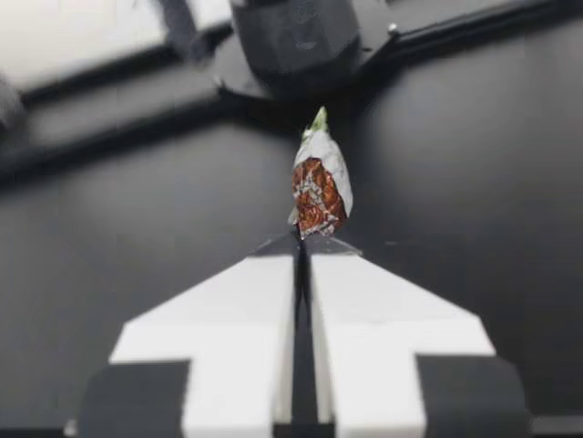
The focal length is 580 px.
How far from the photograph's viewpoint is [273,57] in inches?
22.65

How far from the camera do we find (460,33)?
589 mm

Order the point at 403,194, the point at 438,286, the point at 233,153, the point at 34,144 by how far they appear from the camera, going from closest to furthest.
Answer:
the point at 438,286 → the point at 403,194 → the point at 233,153 → the point at 34,144

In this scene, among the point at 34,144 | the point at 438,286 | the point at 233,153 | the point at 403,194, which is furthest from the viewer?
the point at 34,144

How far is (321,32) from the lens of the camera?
55.8 centimetres

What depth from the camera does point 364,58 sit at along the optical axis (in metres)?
0.571

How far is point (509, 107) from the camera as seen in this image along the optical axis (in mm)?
489

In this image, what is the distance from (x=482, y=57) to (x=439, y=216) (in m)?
0.211

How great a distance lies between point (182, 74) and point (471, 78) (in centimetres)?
35.9

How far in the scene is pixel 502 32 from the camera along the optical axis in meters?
0.575

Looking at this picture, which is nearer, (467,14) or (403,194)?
(403,194)

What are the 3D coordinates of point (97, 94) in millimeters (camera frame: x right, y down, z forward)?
(-276, -158, 754)

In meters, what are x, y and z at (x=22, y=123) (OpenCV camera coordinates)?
(-0.378, -0.122, 0.764)

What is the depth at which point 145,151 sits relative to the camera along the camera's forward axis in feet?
2.024

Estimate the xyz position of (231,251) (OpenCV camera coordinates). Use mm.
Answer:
(-63, 29, 469)

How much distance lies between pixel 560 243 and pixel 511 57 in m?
0.235

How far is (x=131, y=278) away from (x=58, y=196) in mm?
185

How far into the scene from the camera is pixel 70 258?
533 millimetres

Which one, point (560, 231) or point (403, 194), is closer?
point (560, 231)

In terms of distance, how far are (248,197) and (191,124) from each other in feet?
0.524

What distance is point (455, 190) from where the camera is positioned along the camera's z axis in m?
0.438

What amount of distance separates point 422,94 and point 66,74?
0.503m
